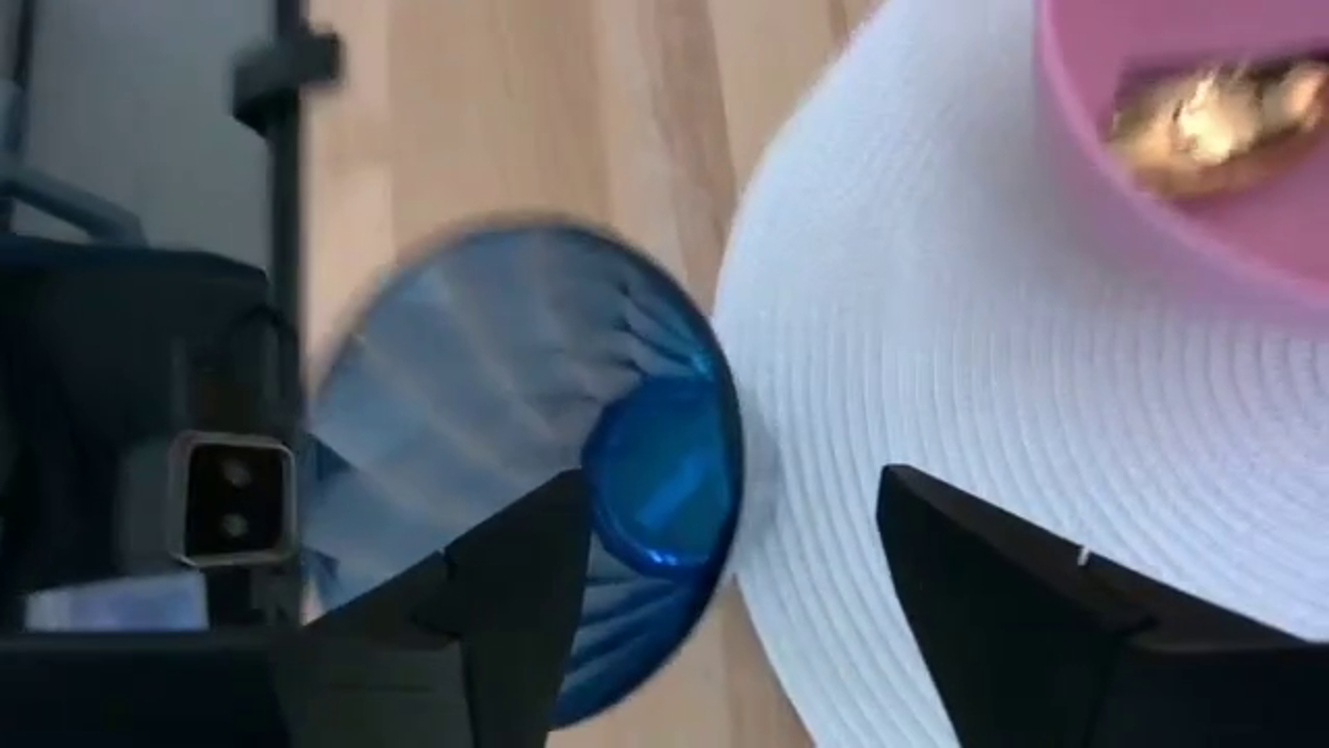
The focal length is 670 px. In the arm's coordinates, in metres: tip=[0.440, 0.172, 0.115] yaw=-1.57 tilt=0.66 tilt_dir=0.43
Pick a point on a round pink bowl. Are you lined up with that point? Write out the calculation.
Round pink bowl: at (1118, 40)
Where the gripper would land, going straight down: (809, 511)
Error right in the picture ≈ 0.096 m
Error up in the picture ≈ 0.131 m
Picture right, in the arm's axes = (cos(yaw), sin(yaw)) = (cos(-1.57), sin(-1.57)) = (0.001, -1.000)
Picture up, in the arm's axes = (-sin(yaw), cos(yaw)) = (1.000, 0.001)
Move = error right × picture right + error up × picture up = 0.096 × (0.001, -1.000) + 0.131 × (1.000, 0.001) = (0.131, -0.096) m
Goal = tip + move = (0.440, 0.172) + (0.131, -0.096) = (0.571, 0.076) m
Length of the move = √(0.131² + (-0.096)²) = 0.162 m
Lined up (within 0.02 m)? 0.162 ≥ 0.02, so no
